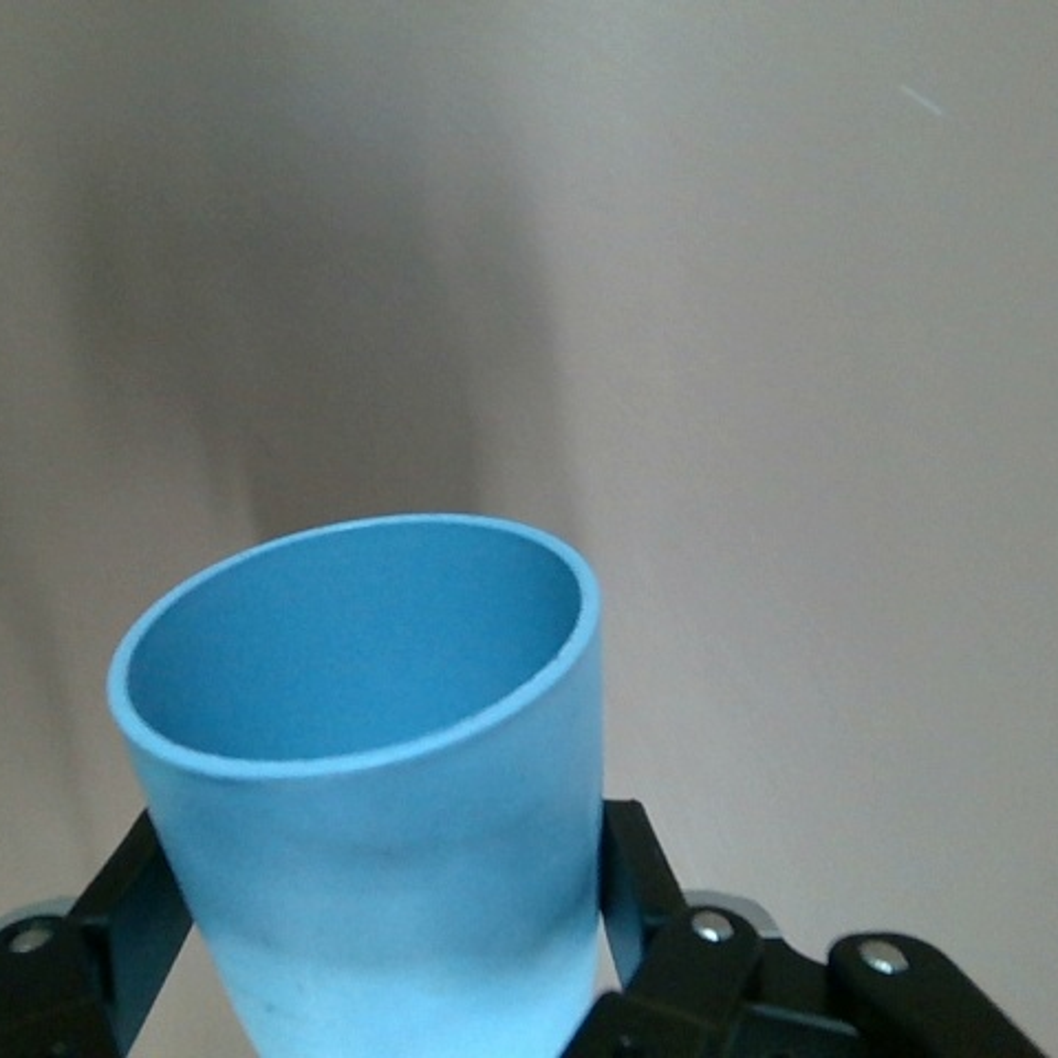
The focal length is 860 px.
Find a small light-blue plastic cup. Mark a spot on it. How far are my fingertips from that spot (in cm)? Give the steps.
Where the fingertips would meet: at (396, 843), depth ≈ 16.4 cm
Small light-blue plastic cup: at (355, 710), depth ≈ 17.8 cm
Ahead = object depth − fingertip depth = 17.8 − 16.4 = 1.4 cm
Right of the fingertips ≈ -0.9 cm
Down from the fingertips ≈ -2.2 cm
Distance = √(ahead² + right² + down²) = √(1.4² + (-0.9)² + (-2.2)²) = 2.8 cm
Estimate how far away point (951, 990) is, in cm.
9.7
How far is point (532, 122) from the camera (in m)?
0.235
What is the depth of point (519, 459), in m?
0.253
